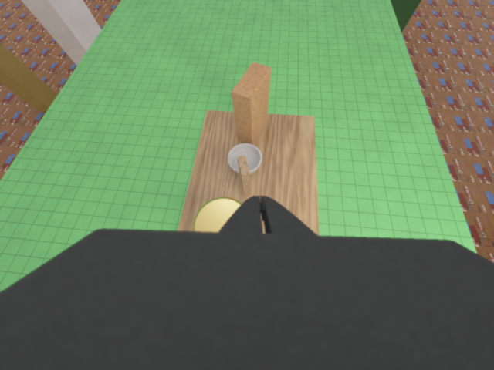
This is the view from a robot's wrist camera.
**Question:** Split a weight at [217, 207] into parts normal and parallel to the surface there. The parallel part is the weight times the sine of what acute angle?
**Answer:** 0°

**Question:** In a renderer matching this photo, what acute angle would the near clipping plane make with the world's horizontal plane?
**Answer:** 24°

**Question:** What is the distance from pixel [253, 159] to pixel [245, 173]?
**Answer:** 11.2 cm

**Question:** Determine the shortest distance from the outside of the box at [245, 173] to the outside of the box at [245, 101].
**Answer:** 8.1 cm

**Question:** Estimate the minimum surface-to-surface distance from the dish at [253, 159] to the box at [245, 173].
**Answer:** 0.6 cm

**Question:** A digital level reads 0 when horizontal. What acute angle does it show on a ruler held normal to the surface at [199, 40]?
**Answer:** 90°

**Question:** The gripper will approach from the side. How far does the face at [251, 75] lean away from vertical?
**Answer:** 90°

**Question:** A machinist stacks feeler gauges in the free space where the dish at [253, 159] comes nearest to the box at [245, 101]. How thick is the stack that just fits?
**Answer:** 1.1 cm

